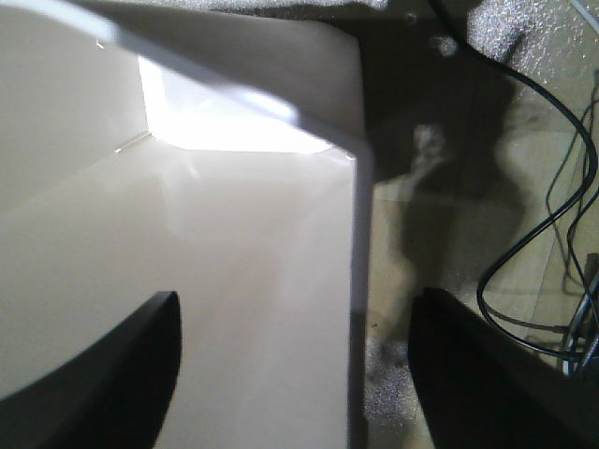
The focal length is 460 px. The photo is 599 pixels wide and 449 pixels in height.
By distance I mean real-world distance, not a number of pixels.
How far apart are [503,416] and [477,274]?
23.47 inches

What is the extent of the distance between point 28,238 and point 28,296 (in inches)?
3.18

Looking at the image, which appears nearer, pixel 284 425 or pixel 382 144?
pixel 284 425

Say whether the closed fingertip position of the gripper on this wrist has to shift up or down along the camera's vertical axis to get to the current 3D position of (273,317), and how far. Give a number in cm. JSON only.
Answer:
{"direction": "down", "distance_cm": 3.8}

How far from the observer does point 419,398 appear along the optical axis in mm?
112

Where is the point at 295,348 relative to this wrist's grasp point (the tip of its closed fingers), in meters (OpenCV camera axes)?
(-0.004, 0.049, 0.141)

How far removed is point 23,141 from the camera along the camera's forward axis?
39.6cm

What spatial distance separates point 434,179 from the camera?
23.14 inches

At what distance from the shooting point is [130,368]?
0.08 metres

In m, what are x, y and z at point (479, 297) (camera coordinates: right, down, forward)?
(0.245, 0.124, 0.643)

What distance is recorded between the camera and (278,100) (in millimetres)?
135

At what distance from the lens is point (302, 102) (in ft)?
0.50

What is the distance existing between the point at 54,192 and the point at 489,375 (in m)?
0.44

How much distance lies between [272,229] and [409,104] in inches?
10.55

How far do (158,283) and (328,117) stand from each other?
0.23 m

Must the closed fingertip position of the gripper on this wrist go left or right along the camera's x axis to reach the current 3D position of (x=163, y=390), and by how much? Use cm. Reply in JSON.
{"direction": "left", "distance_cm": 3.0}

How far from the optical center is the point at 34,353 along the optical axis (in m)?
0.26

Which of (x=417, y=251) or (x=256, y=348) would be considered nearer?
(x=256, y=348)

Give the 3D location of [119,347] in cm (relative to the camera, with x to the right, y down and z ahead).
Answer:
(-3.5, 2.7, 8.9)

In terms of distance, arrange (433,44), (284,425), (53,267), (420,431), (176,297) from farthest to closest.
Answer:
(420,431)
(433,44)
(53,267)
(284,425)
(176,297)

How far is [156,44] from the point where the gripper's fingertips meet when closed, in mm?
90

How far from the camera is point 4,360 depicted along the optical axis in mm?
257

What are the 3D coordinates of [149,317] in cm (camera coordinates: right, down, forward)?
(-3.3, 2.4, 10.2)

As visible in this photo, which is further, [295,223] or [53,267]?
[295,223]

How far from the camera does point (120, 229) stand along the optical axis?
1.250ft

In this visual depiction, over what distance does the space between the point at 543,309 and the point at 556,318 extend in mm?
23

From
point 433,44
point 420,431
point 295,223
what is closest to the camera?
point 295,223
